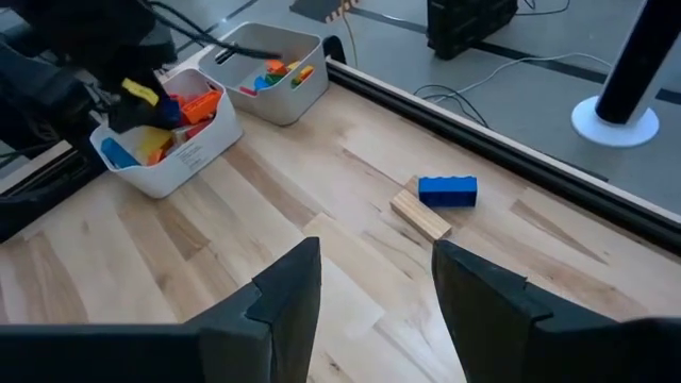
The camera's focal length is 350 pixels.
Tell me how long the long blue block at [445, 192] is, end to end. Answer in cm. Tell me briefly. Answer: At full length, the long blue block at [445, 192] measures close to 6.2 cm.
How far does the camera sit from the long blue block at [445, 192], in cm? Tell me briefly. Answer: The long blue block at [445, 192] lies at roughly 38.8 cm from the camera.
